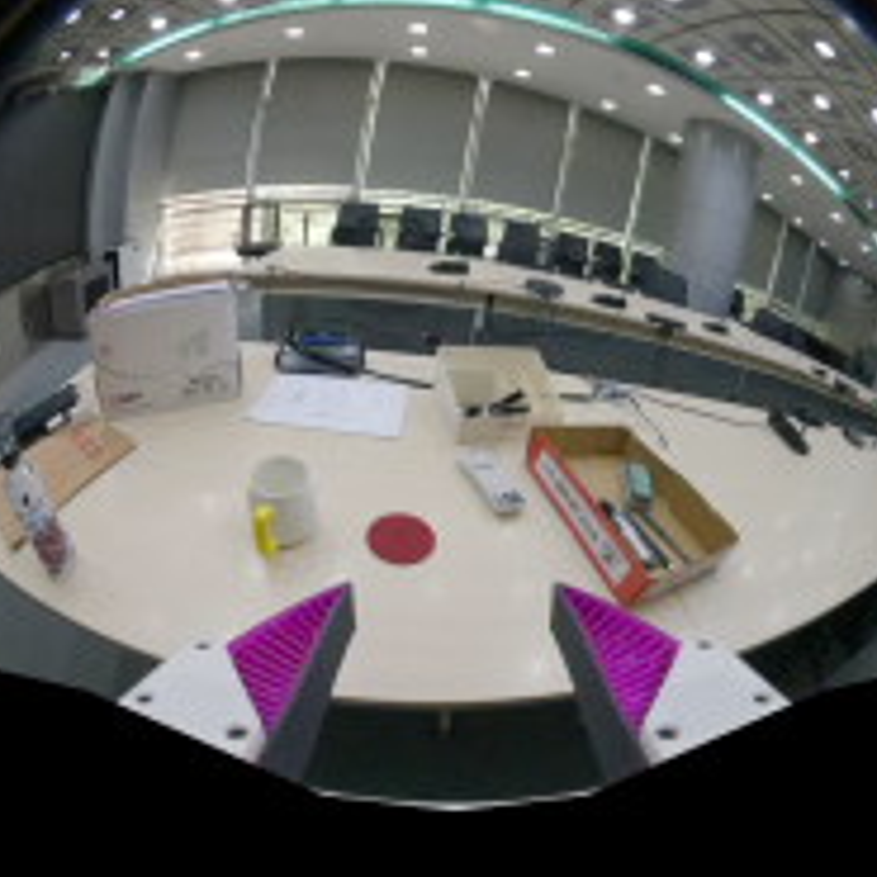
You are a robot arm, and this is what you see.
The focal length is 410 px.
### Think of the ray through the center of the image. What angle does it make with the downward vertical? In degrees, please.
57 deg

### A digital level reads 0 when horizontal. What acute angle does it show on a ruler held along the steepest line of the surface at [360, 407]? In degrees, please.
1 deg

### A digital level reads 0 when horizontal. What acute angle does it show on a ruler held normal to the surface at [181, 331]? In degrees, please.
1 deg

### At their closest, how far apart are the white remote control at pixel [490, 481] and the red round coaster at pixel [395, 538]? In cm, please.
9.7 cm

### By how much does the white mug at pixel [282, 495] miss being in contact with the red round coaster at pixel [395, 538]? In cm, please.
6.6 cm

